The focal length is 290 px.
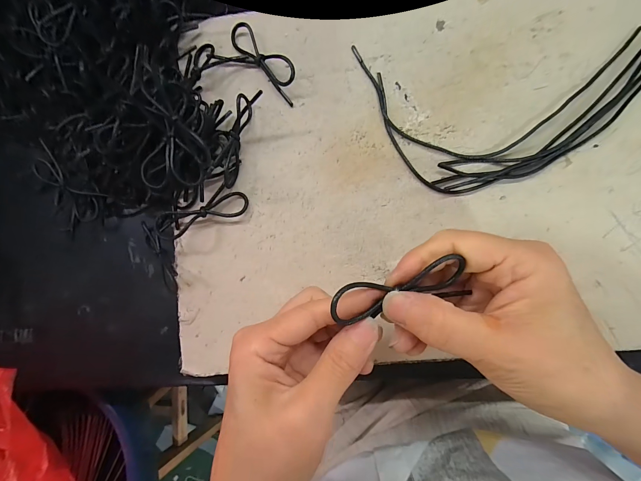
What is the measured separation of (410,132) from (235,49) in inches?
6.41

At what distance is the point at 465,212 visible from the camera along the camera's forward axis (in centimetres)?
21.7

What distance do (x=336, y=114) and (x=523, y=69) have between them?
145 mm

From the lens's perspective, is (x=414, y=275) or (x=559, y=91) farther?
(x=559, y=91)

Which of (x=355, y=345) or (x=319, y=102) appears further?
(x=319, y=102)

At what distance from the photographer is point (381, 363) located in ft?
0.715

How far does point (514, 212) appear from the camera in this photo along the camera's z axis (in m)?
0.214

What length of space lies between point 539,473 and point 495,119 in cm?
25.2

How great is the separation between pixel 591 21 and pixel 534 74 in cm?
5.5

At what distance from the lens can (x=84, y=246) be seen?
0.269 m

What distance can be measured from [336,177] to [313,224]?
0.138 ft

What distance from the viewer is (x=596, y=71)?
212 millimetres

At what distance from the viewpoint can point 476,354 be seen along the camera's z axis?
12.4 cm

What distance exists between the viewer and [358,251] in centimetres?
22.4

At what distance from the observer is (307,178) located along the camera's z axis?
0.757ft

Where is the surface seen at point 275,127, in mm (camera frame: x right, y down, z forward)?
(-37, -93, 236)

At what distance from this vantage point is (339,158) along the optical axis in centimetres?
22.9

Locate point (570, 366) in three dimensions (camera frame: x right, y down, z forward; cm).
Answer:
(10.5, 5.3, 12.0)

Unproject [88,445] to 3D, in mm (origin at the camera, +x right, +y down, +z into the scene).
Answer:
(-294, 259, 364)

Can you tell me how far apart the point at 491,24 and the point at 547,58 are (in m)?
0.050

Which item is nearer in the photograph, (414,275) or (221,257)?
(414,275)
